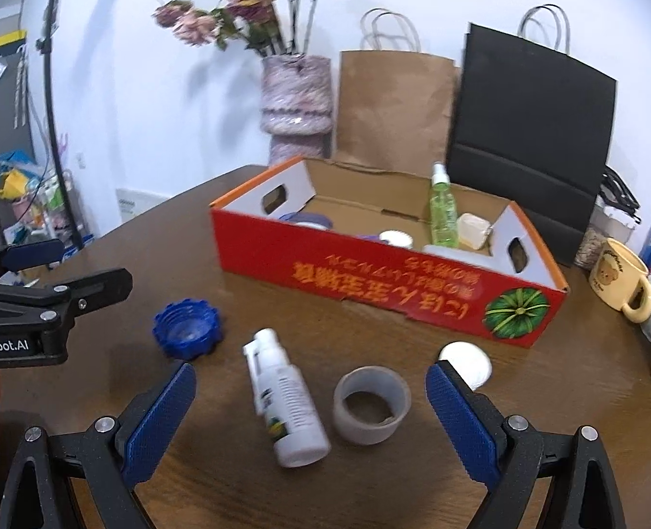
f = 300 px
distance from camera to the pale block at column 472, row 230? Tell me briefly. Approximately 0.355 m.
Camera-wise, the point at column 269, row 245 or the point at column 524, row 93, which is closer? Tell me briefly. The point at column 269, row 245 is nearer.
Give me the depth of the point at column 197, row 476. Tell me briefly. Its depth is about 0.123 m.
does the point at column 487, row 214 sit further than 0.2 m away from the lens yes
What's the z-distance of the point at column 520, row 234 from the camera? Tell me briefly. 0.299 m, roughly.
From this vantage point, how far off is the point at column 347, row 160? Tell me briefly. Roughly 0.510 m from the viewpoint.
How far away from the viewer does the point at column 517, row 219 sit? Tell me briefly. Roughly 0.317 m.
Now find how far the pale block at column 472, row 230 is from the point at column 524, row 93. Tell me briefly. roughly 0.222 m
